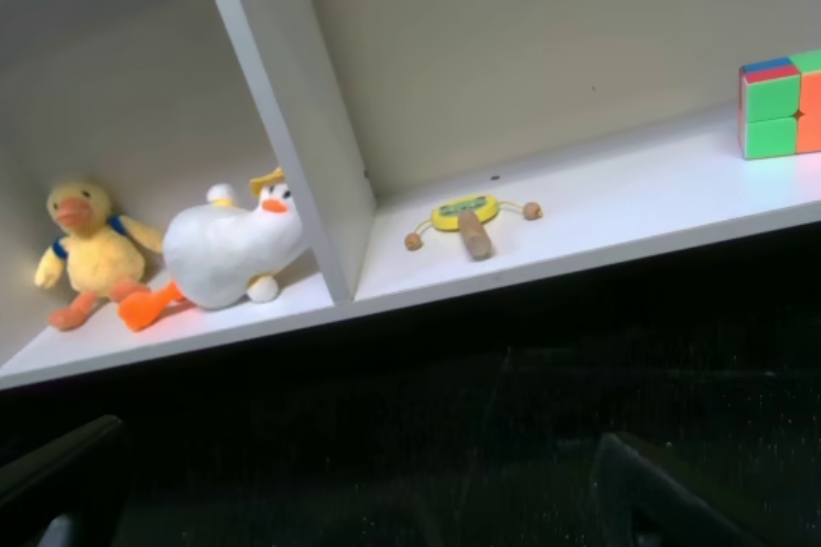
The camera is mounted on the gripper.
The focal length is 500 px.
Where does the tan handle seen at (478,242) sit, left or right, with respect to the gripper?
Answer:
right
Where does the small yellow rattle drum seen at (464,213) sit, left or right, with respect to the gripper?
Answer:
right
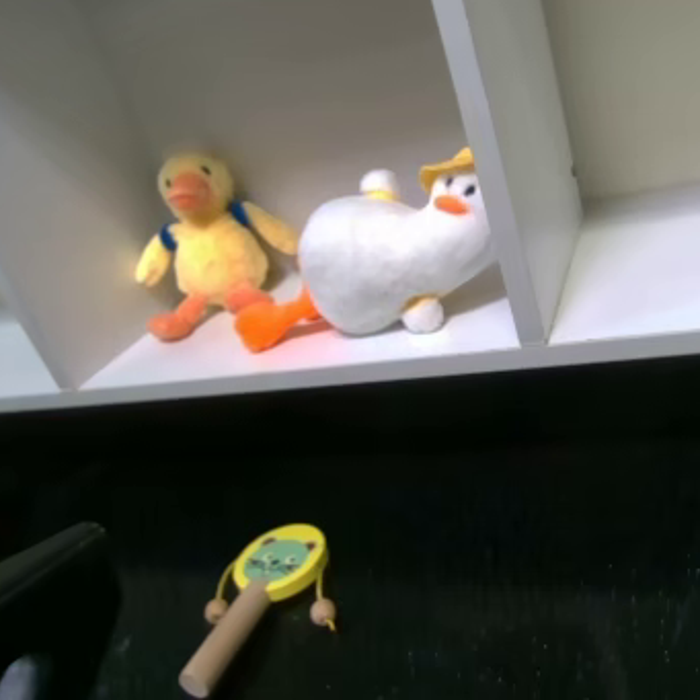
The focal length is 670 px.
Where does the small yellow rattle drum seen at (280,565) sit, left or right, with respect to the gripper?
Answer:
left
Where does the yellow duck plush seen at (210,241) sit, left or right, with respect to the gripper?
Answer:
left
